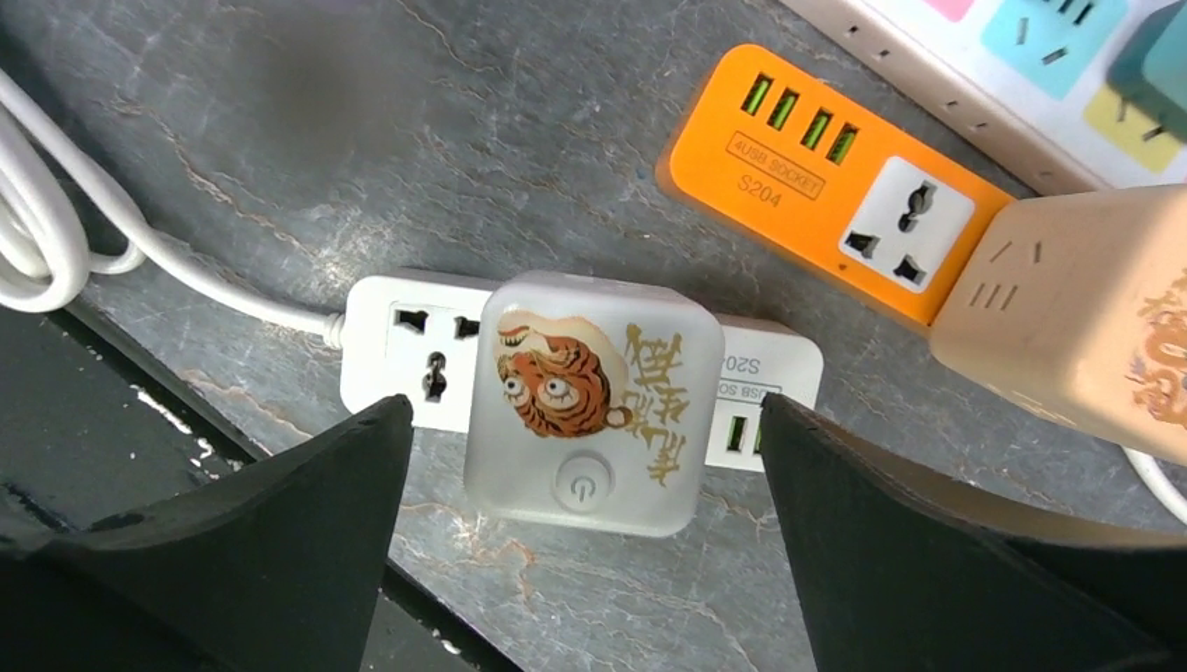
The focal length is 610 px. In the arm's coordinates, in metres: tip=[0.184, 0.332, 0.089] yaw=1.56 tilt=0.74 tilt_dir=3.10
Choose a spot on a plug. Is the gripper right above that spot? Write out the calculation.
Plug: pixel (595, 399)
Going straight down, the gripper lands at: (585, 407)
Gap right in the picture ≈ 0.002 m
Gap up in the picture ≈ 0.006 m
Picture right, in the arm's axes = (cos(yaw), sin(yaw)) = (cos(1.56), sin(1.56)) = (0.011, 1.000)
Picture up, in the arm's axes = (-sin(yaw), cos(yaw)) = (-1.000, 0.011)
Move = gap right × picture right + gap up × picture up = 0.002 × (0.011, 1.000) + 0.006 × (-1.000, 0.011) = (-0.006, 0.002) m
Goal = tip + move = (0.184, 0.332) + (-0.006, 0.002) = (0.178, 0.334) m
Distance to move = √((-0.006)² + 0.002²) = 0.006 m
Lined up (within 0.02 m)? 0.006 < 0.02, so yes
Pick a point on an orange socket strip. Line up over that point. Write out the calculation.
Orange socket strip: pixel (784, 168)
Going straight down, the gripper lands at: (585, 407)
Gap right in the picture ≈ 0.062 m
Gap up in the picture ≈ 0.065 m
Picture right, in the arm's axes = (cos(yaw), sin(yaw)) = (cos(1.56), sin(1.56)) = (0.011, 1.000)
Picture up, in the arm's axes = (-sin(yaw), cos(yaw)) = (-1.000, 0.011)
Move = gap right × picture right + gap up × picture up = 0.062 × (0.011, 1.000) + 0.065 × (-1.000, 0.011) = (-0.064, 0.063) m
Goal = tip + move = (0.184, 0.332) + (-0.064, 0.063) = (0.120, 0.395) m
Distance to move = √((-0.064)² + 0.063²) = 0.090 m
Lined up before the move (within 0.02 m)? 0.090 ≥ 0.02, so no
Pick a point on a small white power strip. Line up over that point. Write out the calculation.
Small white power strip: pixel (406, 343)
Going straight down, the gripper lands at: (585, 407)
Gap right in the picture ≈ -0.058 m
Gap up in the picture ≈ 0.008 m
Picture right, in the arm's axes = (cos(yaw), sin(yaw)) = (cos(1.56), sin(1.56)) = (0.011, 1.000)
Picture up, in the arm's axes = (-sin(yaw), cos(yaw)) = (-1.000, 0.011)
Move = gap right × picture right + gap up × picture up = -0.058 × (0.011, 1.000) + 0.008 × (-1.000, 0.011) = (-0.009, -0.058) m
Goal = tip + move = (0.184, 0.332) + (-0.009, -0.058) = (0.175, 0.274) m
Distance to move = √((-0.009)² + (-0.058)²) = 0.059 m
Lined up before the move (within 0.02 m)? 0.059 ≥ 0.02, so no
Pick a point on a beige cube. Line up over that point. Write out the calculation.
Beige cube: pixel (1078, 308)
Going straight down, the gripper lands at: (585, 407)
Gap right in the picture ≈ 0.119 m
Gap up in the picture ≈ 0.025 m
Picture right, in the arm's axes = (cos(yaw), sin(yaw)) = (cos(1.56), sin(1.56)) = (0.011, 1.000)
Picture up, in the arm's axes = (-sin(yaw), cos(yaw)) = (-1.000, 0.011)
Move = gap right × picture right + gap up × picture up = 0.119 × (0.011, 1.000) + 0.025 × (-1.000, 0.011) = (-0.024, 0.119) m
Goal = tip + move = (0.184, 0.332) + (-0.024, 0.119) = (0.160, 0.451) m
Distance to move = √((-0.024)² + 0.119²) = 0.121 m
Lined up before the move (within 0.02 m)? 0.121 ≥ 0.02, so no
